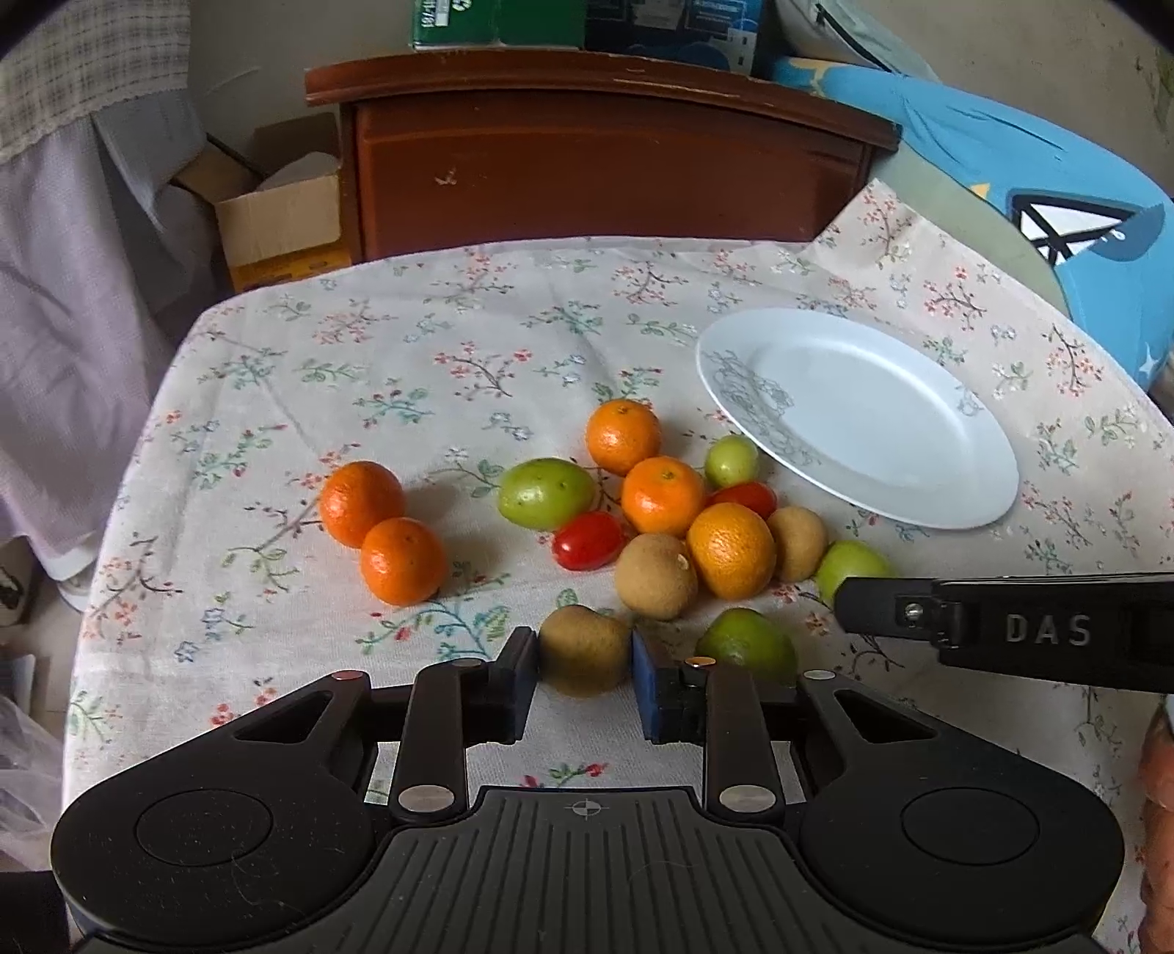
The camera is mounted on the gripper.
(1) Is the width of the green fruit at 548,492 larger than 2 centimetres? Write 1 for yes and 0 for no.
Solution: 1
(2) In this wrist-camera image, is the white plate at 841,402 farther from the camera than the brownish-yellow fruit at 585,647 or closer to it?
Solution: farther
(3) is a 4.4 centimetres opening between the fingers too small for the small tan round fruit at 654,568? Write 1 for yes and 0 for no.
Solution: 0
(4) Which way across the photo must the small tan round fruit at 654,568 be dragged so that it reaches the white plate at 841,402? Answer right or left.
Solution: right
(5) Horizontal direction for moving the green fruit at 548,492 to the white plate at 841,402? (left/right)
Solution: right
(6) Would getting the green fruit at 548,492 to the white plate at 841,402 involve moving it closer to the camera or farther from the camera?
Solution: farther
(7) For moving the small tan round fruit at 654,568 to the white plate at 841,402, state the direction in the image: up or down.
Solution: up
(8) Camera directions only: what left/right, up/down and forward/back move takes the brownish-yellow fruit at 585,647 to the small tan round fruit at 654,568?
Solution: right: 2.2 centimetres, up: 1.8 centimetres, forward: 2.9 centimetres
